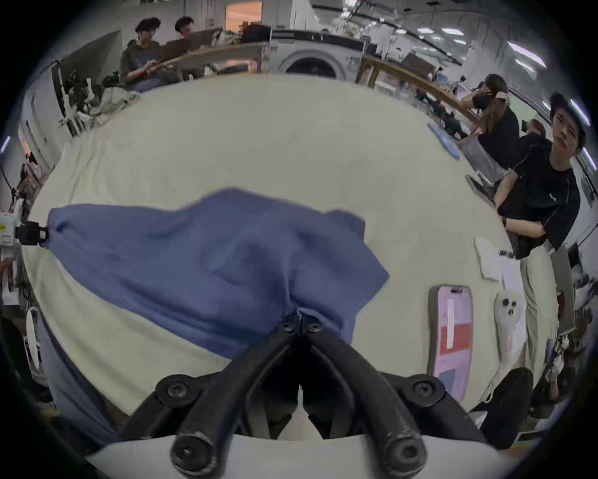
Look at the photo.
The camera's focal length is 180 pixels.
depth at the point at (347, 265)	0.138 m.
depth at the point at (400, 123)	0.386 m.
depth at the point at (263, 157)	0.229 m.
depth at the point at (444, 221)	0.220 m.
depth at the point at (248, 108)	0.314 m.
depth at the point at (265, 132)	0.262 m.
